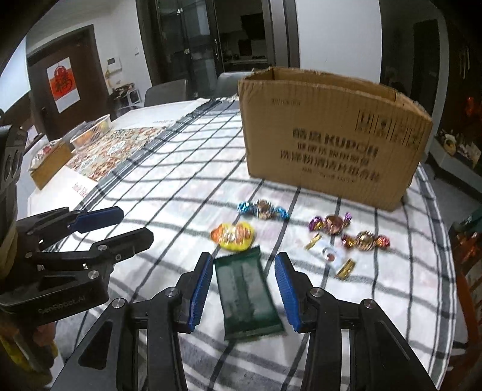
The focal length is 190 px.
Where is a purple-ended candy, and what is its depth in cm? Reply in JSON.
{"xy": [331, 224], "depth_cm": 19.9}
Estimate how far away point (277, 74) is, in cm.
26.6
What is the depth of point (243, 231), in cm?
20.4
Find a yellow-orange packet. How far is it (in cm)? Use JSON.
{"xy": [233, 236], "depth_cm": 20.2}
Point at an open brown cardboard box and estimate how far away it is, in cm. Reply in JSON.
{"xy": [331, 141], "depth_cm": 18.5}
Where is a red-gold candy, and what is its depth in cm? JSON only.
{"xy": [365, 240], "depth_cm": 17.4}
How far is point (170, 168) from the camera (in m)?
0.340
